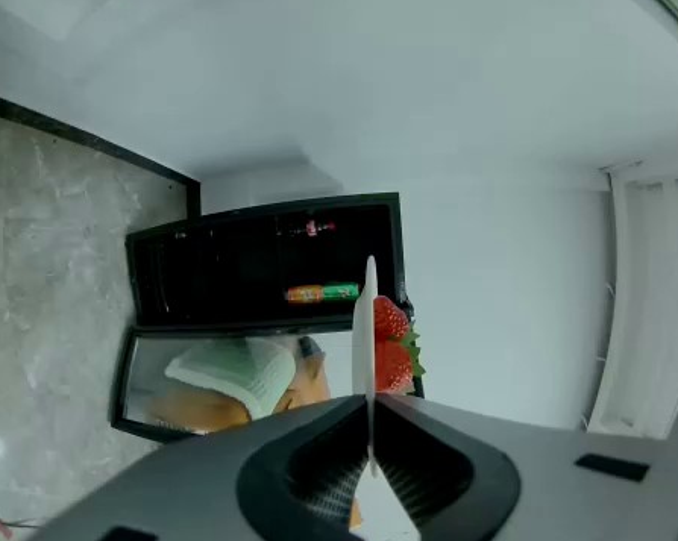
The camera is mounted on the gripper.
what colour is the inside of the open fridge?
the inside of the fridge is black.
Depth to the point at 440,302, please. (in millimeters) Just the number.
1150
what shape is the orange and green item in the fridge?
it's shaped like a cylinder.
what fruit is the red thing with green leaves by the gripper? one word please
strawberry
